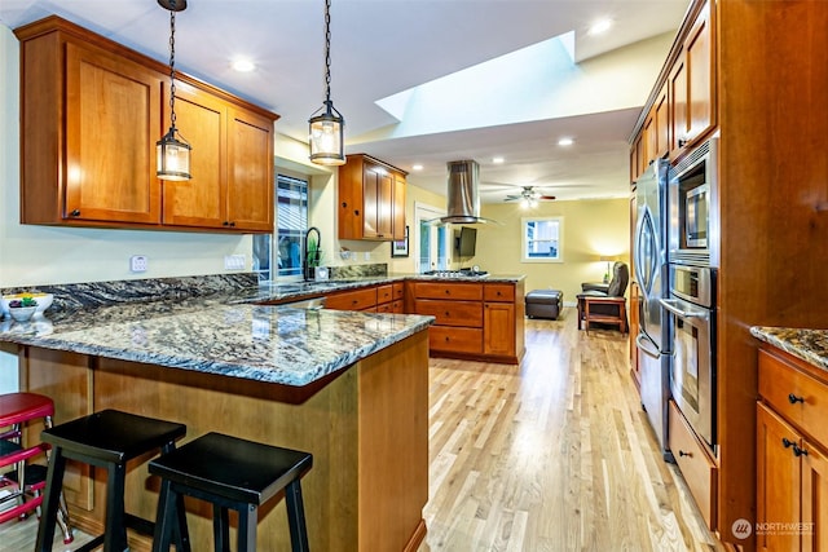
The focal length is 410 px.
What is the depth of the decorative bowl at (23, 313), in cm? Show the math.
Endpoints: (9, 309), (37, 307)
Actual size ~ 12.0 cm
Size in pixels = sqrt((37 - 9)**2 + (309 - 307)**2) = 28 px
Distance = focal length * actual size / size in pixels = 410 * 12.0 / 28 = 175.7 cm
